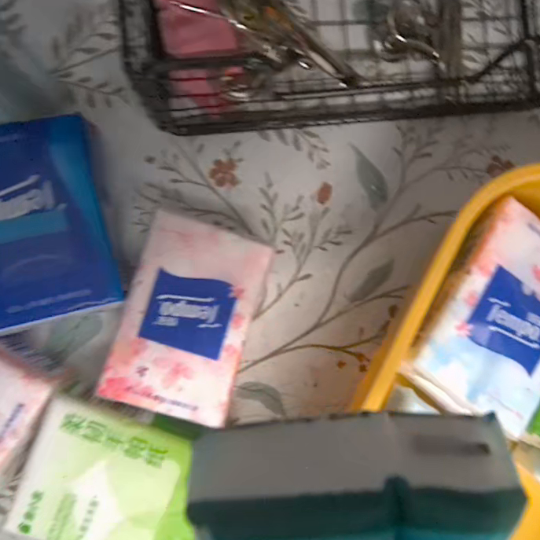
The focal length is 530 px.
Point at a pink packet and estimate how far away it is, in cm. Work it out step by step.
Position in the image: (200, 279)
Edge pixels: (126, 302), (244, 336)
Apparent size = √((244 − 126)² + (336 − 302)²) = 123 px
True size ≈ 4.8 cm
Distance from the camera = focal length × true size / apparent size = 530 × 4.8 / 123 = 20.7 cm
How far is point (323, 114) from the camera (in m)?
0.250
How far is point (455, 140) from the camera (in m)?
0.267
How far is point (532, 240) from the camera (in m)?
0.202
